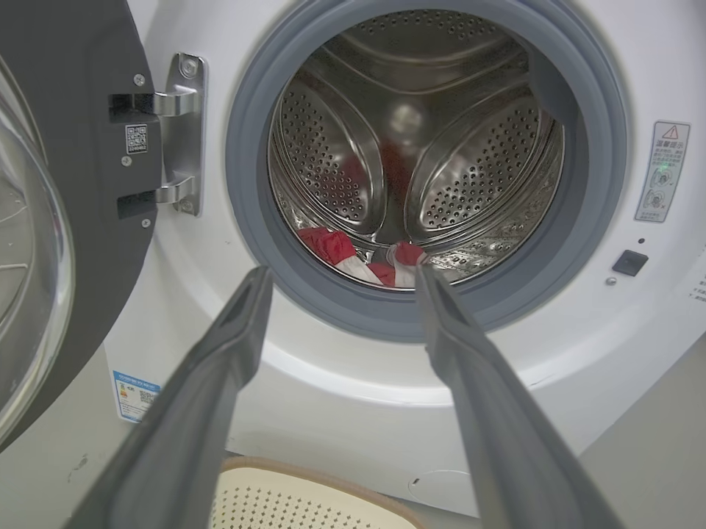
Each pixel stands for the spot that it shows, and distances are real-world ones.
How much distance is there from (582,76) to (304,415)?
0.454 meters

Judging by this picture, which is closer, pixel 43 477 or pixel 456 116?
pixel 43 477

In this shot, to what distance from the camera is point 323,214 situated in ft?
2.506

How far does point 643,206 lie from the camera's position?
0.971 ft

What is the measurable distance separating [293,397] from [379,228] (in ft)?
1.354

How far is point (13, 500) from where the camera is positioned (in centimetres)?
45.0

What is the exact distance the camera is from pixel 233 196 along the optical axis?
34.0 cm

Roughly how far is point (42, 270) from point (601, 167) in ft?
1.259

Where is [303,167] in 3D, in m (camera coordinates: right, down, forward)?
(-0.101, -0.194, 0.725)

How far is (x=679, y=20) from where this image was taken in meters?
0.225

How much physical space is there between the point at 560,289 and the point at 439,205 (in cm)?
39.9

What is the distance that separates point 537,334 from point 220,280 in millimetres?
341

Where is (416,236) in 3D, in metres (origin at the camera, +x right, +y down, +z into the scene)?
(0.131, -0.059, 0.755)

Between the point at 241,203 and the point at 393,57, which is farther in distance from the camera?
the point at 393,57

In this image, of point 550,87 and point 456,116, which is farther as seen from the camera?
point 456,116

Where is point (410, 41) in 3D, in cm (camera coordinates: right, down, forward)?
(9.2, -35.9, 57.0)

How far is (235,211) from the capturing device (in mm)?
349

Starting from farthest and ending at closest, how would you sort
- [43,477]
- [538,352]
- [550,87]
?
[43,477] > [538,352] > [550,87]

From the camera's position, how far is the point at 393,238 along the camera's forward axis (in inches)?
30.19

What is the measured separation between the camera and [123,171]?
0.262 metres

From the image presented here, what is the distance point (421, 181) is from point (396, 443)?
17.95 inches

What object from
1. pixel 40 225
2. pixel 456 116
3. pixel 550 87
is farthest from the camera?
pixel 456 116

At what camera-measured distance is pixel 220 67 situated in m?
0.286
